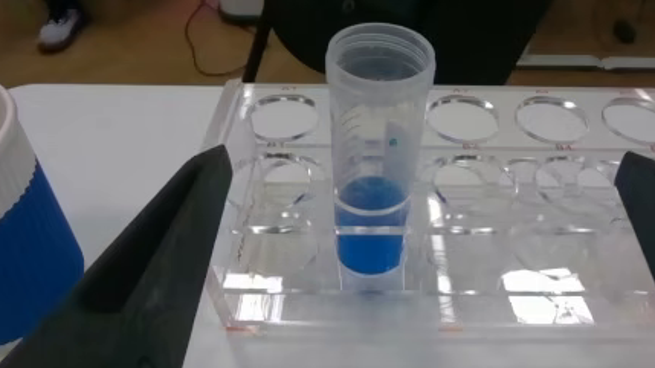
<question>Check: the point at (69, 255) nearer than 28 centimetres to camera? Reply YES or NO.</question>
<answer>YES</answer>
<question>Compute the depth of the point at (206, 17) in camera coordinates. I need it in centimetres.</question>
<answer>191.3</answer>
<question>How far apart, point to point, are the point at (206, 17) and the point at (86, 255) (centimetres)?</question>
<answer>182.3</answer>
